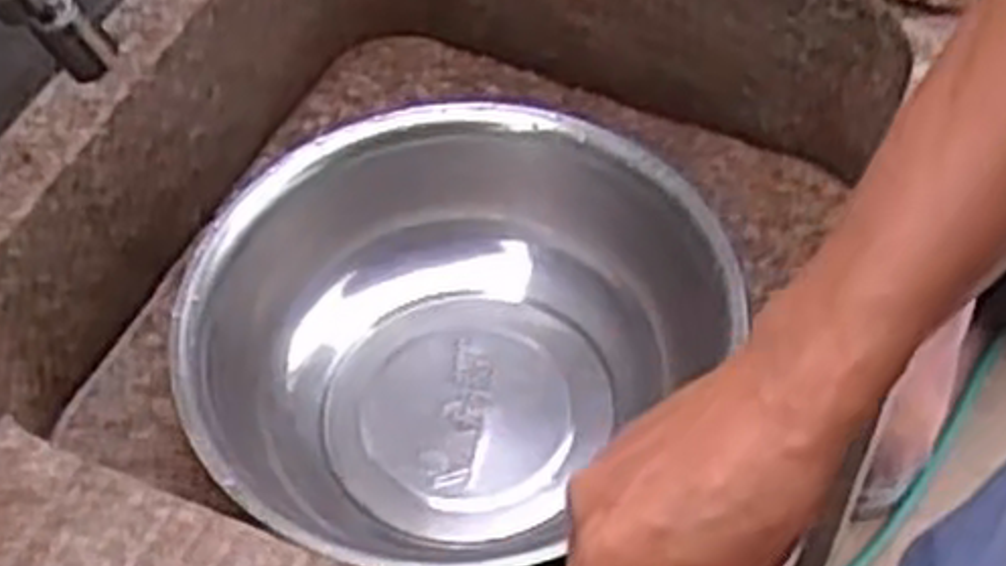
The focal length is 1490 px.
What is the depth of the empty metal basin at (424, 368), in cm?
97.7
